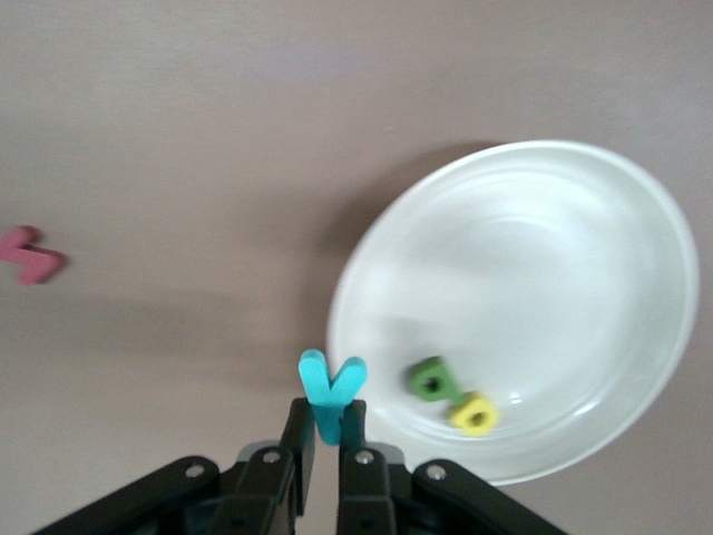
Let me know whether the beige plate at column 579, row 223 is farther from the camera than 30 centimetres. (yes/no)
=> No
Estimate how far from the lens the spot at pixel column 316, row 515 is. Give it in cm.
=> About 28.3 centimetres
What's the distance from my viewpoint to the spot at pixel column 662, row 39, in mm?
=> About 213 millimetres
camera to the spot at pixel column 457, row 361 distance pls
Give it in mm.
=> About 252 millimetres
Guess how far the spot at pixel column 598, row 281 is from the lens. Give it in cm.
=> About 24.3 centimetres
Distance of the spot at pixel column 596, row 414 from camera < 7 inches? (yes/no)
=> No
